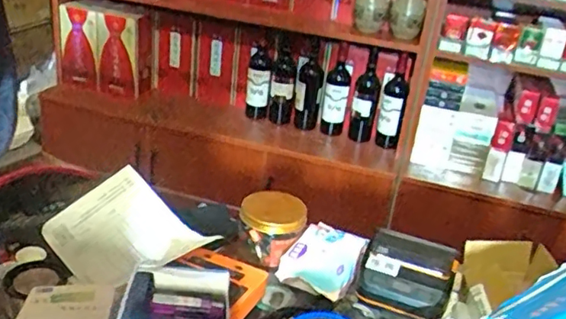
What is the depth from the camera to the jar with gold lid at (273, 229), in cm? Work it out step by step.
Edges: (273, 190), (273, 268)
Physical size across the line of sight: about 10.1 cm
Apparent size = 268 - 190 = 78 px
Focal length: about 580 px
Depth = focal length * physical size / apparent size = 580 * 10.1 / 78 = 75.1 cm
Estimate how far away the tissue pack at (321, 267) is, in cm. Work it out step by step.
Edges: (282, 255), (352, 282)
Physical size across the line of sight: about 9.3 cm
Apparent size = sqrt((352 - 282)^2 + (282 - 255)^2) = 75 px
Depth = focal length * physical size / apparent size = 580 * 9.3 / 75 = 71.9 cm
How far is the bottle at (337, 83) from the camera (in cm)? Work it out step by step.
Edges: (344, 42), (329, 135)
Physical size across the line of sight: about 29.4 cm
Apparent size = sqrt((344 - 329)^2 + (135 - 42)^2) = 94 px
Depth = focal length * physical size / apparent size = 580 * 29.4 / 94 = 181.4 cm
